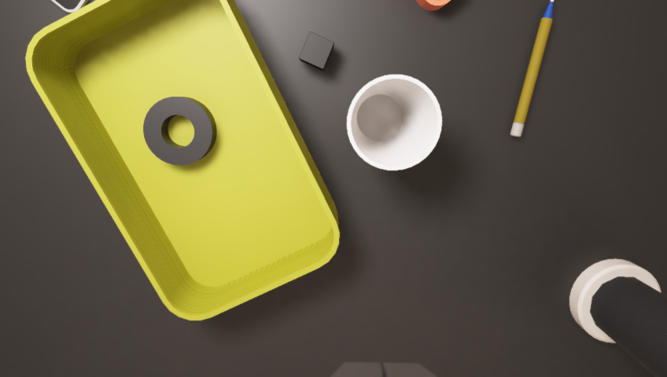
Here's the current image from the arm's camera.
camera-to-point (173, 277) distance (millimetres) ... 456
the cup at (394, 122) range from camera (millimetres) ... 462
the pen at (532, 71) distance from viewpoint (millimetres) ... 448
